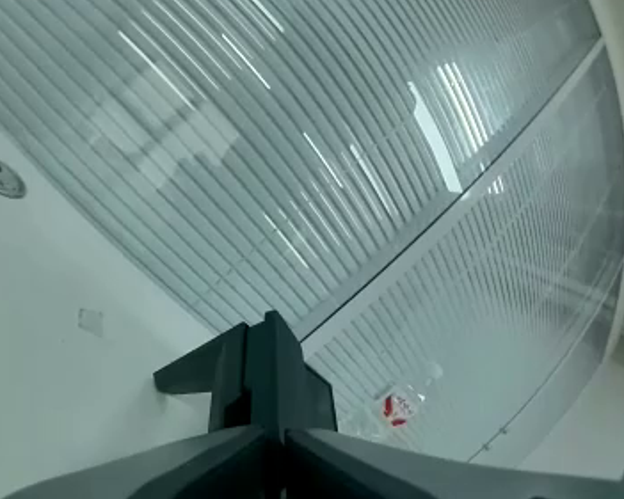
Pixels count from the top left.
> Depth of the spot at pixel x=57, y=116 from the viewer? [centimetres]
24.6 cm
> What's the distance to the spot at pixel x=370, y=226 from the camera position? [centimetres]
46.1 cm
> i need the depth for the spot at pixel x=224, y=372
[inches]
4.9 in
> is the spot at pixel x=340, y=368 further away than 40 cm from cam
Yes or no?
yes
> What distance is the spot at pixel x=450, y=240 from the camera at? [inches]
21.1 in
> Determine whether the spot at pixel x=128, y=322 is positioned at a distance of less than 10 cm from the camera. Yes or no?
no
